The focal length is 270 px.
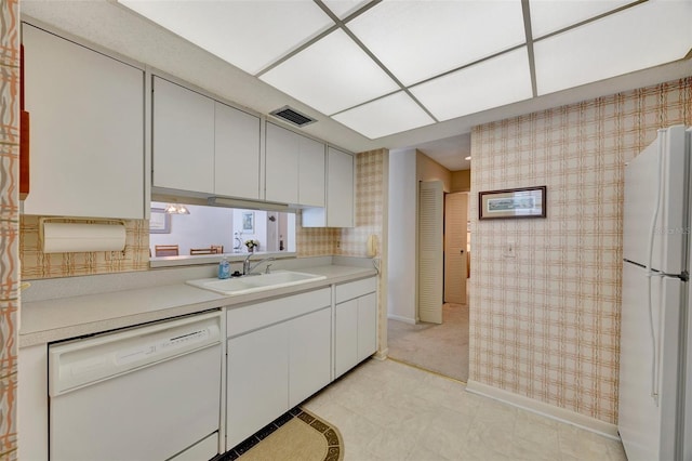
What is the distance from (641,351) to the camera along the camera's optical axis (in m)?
1.38

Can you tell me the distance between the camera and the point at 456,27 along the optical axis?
48.6 inches

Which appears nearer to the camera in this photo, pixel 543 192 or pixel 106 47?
pixel 106 47

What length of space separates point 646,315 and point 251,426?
7.37 feet

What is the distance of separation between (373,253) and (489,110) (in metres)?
1.64

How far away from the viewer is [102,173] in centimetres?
140

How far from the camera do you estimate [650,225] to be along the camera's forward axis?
4.13ft

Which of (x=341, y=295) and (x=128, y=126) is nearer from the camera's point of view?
(x=128, y=126)

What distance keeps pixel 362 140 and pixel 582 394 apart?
268 cm

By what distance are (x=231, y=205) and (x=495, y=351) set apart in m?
2.48

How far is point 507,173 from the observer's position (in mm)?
2240

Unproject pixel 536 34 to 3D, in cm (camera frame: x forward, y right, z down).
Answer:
(128, 91, -93)

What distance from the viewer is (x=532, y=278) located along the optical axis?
2.12 metres

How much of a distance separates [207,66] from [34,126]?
0.83 m

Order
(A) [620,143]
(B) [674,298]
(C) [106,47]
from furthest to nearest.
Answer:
(A) [620,143]
(C) [106,47]
(B) [674,298]

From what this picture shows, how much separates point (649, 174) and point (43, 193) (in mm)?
2863

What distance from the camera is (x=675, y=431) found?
1.12 m

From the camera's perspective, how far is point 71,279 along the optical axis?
1485mm

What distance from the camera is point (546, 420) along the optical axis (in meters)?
1.99

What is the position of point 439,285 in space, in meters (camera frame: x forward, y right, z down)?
(4.09, 1.42, 0.83)

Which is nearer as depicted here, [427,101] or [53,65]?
[53,65]

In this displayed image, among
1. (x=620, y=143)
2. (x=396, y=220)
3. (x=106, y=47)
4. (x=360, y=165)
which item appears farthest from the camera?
(x=396, y=220)

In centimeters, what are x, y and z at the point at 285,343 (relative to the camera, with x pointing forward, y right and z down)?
(192, -43, 80)
